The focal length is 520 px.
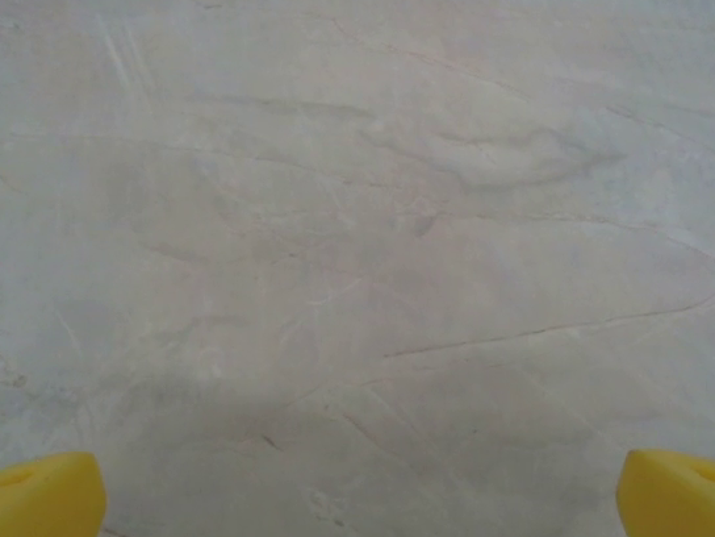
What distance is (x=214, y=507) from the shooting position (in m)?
0.13

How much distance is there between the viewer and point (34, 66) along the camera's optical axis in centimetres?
23.8

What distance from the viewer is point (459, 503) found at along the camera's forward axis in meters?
0.13

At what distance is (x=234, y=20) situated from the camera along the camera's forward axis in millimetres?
260

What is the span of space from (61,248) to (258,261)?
6.9cm

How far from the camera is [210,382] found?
14.7 cm

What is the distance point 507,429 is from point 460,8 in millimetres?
216

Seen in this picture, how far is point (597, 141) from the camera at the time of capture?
0.20 metres

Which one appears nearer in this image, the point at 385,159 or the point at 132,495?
the point at 132,495

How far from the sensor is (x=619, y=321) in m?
0.16

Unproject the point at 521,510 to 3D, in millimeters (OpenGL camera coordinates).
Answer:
(41, -60, -126)

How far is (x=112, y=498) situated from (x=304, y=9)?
0.773ft

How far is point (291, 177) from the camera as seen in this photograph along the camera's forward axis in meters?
0.19

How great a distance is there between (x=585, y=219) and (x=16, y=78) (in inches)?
9.80

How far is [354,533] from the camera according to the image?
0.12 meters

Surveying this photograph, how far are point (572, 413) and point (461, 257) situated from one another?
0.06m

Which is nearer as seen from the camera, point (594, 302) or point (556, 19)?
point (594, 302)

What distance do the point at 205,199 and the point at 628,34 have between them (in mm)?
213

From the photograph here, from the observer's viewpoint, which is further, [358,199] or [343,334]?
[358,199]

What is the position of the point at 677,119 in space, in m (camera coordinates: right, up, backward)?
(0.132, 0.061, -0.213)

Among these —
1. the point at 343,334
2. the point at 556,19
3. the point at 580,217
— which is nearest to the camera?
the point at 343,334

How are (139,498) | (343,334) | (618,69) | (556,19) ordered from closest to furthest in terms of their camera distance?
(139,498) → (343,334) → (618,69) → (556,19)

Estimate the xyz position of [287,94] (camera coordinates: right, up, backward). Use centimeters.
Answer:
(-3.0, 7.5, -22.4)
